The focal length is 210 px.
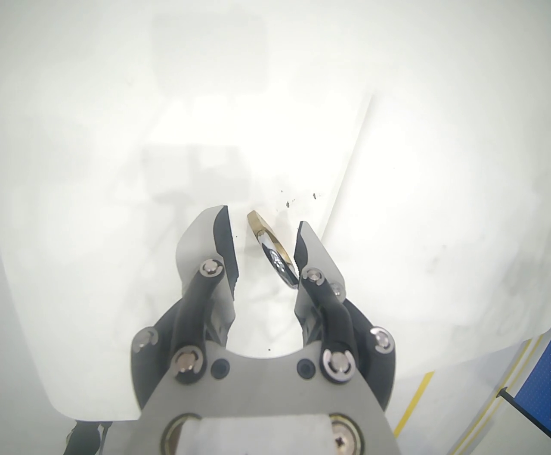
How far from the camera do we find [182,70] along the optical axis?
0.118 metres

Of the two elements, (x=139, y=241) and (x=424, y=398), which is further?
(x=424, y=398)

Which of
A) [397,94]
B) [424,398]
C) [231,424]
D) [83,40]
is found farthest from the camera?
[424,398]

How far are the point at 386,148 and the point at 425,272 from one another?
14.9 centimetres

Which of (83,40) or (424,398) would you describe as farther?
(424,398)

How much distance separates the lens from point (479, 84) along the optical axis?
168 mm

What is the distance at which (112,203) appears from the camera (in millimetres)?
131

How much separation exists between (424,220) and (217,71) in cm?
21.8

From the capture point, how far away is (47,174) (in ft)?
0.385

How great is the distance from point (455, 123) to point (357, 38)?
4.71 inches

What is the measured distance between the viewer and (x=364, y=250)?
0.190 metres

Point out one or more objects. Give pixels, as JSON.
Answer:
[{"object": "lock", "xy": [271, 247]}]

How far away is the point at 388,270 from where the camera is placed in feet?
0.676

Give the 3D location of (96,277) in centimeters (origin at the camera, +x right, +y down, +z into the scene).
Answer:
(-12.4, 3.6, 14.4)

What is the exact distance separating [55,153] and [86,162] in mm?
18

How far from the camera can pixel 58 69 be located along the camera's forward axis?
0.103 m

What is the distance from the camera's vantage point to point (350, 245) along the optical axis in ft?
0.608

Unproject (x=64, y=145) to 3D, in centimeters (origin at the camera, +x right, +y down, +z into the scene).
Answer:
(-12.2, -4.9, 11.5)
